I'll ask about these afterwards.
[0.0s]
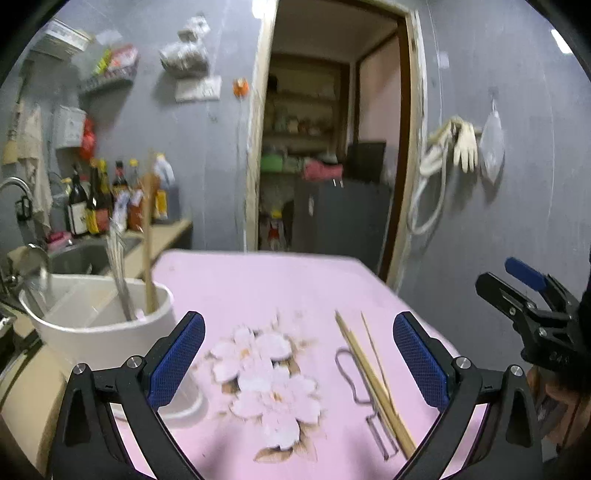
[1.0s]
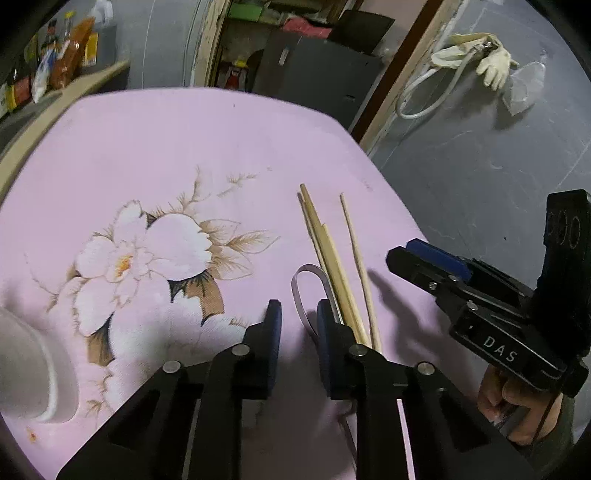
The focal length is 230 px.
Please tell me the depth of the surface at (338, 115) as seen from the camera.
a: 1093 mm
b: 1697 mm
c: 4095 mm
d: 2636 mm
a
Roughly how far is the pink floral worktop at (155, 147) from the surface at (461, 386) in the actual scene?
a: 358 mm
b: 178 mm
a
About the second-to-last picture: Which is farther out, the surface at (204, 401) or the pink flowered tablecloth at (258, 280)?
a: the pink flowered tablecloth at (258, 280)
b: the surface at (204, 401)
a
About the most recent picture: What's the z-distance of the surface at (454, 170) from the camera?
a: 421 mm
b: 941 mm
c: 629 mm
c
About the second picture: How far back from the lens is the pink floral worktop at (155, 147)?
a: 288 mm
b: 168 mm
b
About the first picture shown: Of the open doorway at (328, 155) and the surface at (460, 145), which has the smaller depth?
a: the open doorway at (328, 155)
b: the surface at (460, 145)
b
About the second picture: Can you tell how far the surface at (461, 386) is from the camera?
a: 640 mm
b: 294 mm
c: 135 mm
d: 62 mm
c
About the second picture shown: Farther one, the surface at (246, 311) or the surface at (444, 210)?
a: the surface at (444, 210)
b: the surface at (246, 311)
a
